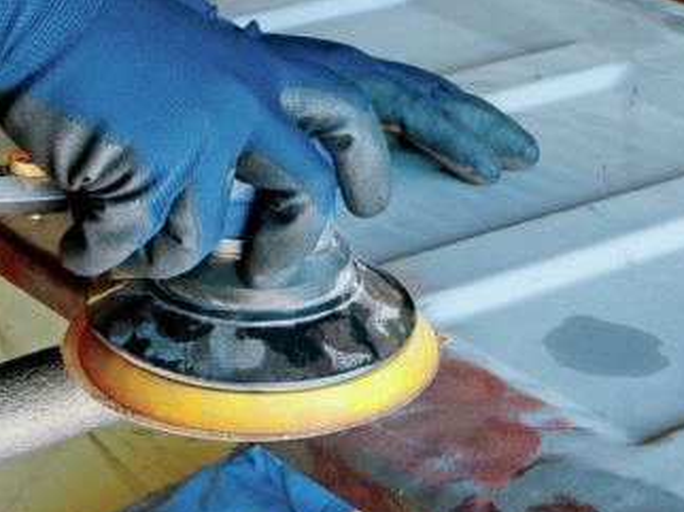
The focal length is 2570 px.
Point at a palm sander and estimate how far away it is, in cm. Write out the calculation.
Location: (253, 347)
Edge pixels: (62, 351), (436, 343)
Apparent size = √((436 - 62)² + (351 - 343)²) = 374 px
Actual size ≈ 15.3 cm
Distance from the camera = focal length × actual size / apparent size = 2570 × 15.3 / 374 = 105.1 cm
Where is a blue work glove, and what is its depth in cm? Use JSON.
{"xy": [137, 105], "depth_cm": 104.6}
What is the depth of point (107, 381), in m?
1.047
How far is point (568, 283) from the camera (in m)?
1.171
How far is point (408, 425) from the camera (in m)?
1.053
